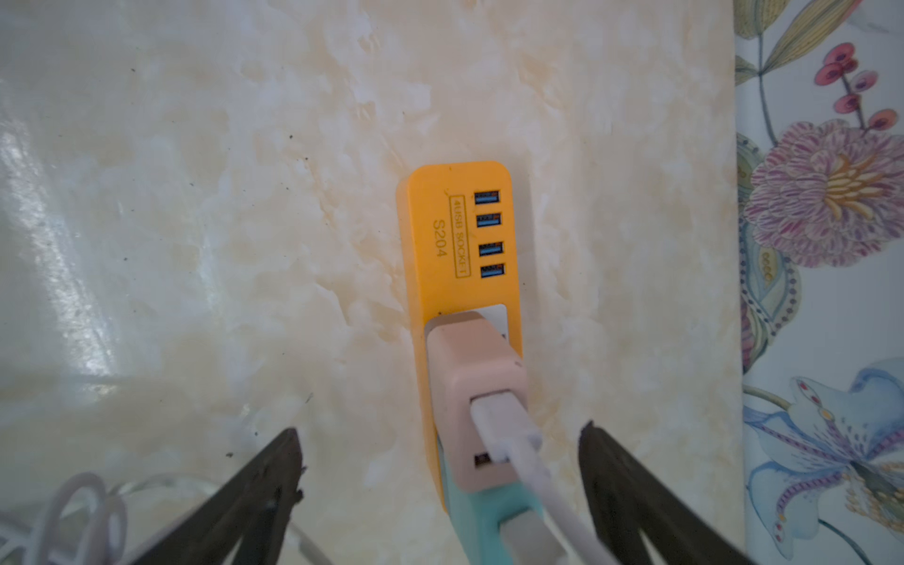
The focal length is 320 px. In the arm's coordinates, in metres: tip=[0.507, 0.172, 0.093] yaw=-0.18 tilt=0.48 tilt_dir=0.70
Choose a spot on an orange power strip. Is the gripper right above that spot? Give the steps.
Orange power strip: at (454, 235)
Going straight down, the gripper lands at: (397, 358)
Offset right in the image ≈ 0.019 m
Offset up in the image ≈ 0.060 m
Image right, in the arm's axes = (cos(yaw), sin(yaw)) = (cos(-0.18), sin(-0.18)) = (0.984, -0.179)
Image up, in the arm's axes = (-sin(yaw), cos(yaw)) = (0.179, 0.984)
Move = offset right * image right + offset up * image up = 0.019 * (0.984, -0.179) + 0.060 * (0.179, 0.984) = (0.029, 0.056) m
Goal = tip + move = (0.507, 0.172) + (0.029, 0.056) = (0.536, 0.228) m
Length of the move = sqrt(0.029^2 + 0.056^2) = 0.063 m
Lined up (within 0.02 m)? 0.063 >= 0.02, so no
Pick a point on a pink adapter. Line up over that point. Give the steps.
Pink adapter: at (477, 371)
Going straight down, the gripper lands at: (397, 358)
Offset right in the image ≈ 0.012 m
Offset up in the image ≈ 0.020 m (measured in the arm's xy plane; from this camera angle, the point appears below the landing spot)
Image right, in the arm's axes = (cos(yaw), sin(yaw)) = (cos(-0.18), sin(-0.18)) = (0.984, -0.179)
Image up, in the arm's axes = (-sin(yaw), cos(yaw)) = (0.179, 0.984)
Move = offset right * image right + offset up * image up = 0.012 * (0.984, -0.179) + 0.020 * (0.179, 0.984) = (0.015, 0.018) m
Goal = tip + move = (0.507, 0.172) + (0.015, 0.018) = (0.522, 0.190) m
Length of the move = sqrt(0.015^2 + 0.018^2) = 0.023 m
Lined up before moving (within 0.02 m)? 0.023 >= 0.02, so no
